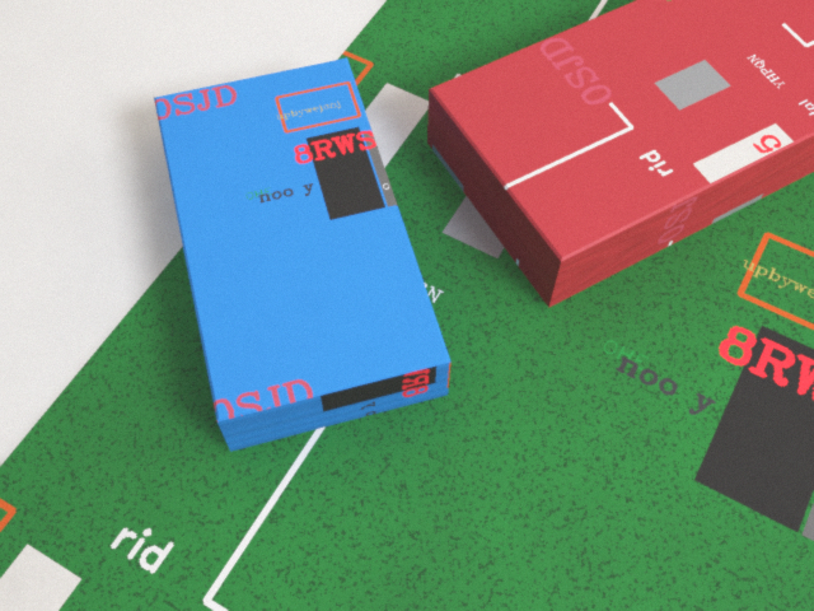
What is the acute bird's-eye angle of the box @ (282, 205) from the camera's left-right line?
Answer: 74°
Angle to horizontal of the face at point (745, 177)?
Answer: 90°
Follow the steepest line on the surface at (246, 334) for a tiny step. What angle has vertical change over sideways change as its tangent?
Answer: 0°
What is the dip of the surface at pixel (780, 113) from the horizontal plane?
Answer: 0°
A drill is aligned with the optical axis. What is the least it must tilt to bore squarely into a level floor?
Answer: 30°
